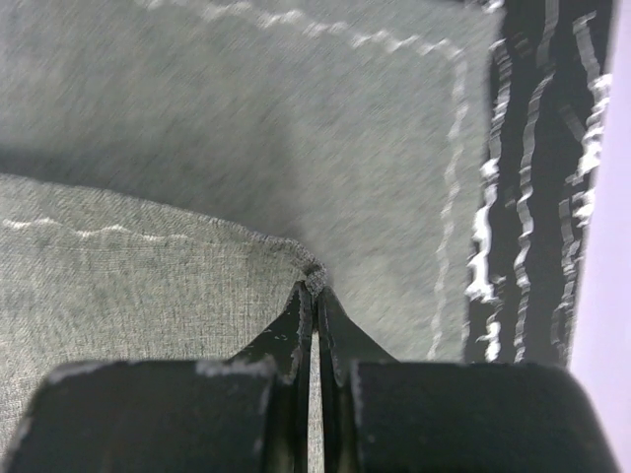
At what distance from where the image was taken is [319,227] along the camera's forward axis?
0.197 m

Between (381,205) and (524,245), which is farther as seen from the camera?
(524,245)

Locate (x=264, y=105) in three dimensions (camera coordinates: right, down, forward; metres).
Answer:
(-0.025, -0.061, 0.174)

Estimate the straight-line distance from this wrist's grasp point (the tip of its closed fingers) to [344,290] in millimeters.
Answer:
63

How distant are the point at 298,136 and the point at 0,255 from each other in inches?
5.19

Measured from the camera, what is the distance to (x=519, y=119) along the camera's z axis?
0.229 metres

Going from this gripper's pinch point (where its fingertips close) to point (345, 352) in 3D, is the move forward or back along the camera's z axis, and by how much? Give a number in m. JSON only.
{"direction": "back", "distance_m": 0.068}

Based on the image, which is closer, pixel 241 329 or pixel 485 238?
pixel 241 329

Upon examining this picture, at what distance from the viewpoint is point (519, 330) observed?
0.270 m

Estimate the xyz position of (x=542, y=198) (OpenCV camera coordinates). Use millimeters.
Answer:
(146, -28, 251)

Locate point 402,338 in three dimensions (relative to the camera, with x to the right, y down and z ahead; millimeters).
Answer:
(50, 59, 232)

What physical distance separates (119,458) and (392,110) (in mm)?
196

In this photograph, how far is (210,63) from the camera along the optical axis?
162mm

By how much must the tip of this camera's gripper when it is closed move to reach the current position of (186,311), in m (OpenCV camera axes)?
(-0.059, 0.013, 0.026)

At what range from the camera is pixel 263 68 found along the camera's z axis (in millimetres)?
171

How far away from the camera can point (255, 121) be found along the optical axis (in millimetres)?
174

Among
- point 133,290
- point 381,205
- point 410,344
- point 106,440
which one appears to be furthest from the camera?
point 410,344

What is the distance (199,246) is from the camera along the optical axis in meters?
0.170

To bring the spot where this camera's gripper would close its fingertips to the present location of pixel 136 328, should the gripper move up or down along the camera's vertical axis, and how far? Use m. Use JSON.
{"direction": "down", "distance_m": 0.020}

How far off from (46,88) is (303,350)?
0.465 feet

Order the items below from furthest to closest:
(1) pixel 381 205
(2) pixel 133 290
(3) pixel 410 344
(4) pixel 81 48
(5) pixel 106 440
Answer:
1. (3) pixel 410 344
2. (1) pixel 381 205
3. (2) pixel 133 290
4. (4) pixel 81 48
5. (5) pixel 106 440

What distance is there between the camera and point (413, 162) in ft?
0.685

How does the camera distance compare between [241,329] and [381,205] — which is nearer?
[241,329]

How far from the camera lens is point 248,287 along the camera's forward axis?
0.176 meters

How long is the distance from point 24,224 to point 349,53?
158 millimetres

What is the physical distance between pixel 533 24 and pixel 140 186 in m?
0.230

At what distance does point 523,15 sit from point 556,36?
30mm
